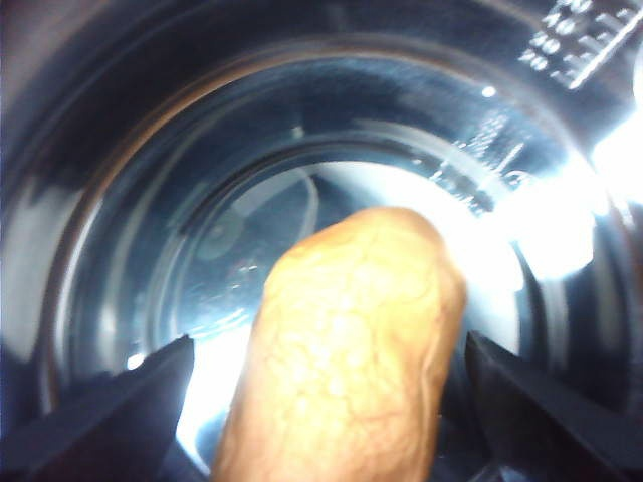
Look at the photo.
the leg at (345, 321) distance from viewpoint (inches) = Leg not found.
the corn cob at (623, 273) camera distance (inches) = Not in frame.
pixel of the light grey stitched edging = Light grey stitched edging not found.
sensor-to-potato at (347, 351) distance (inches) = 3.5
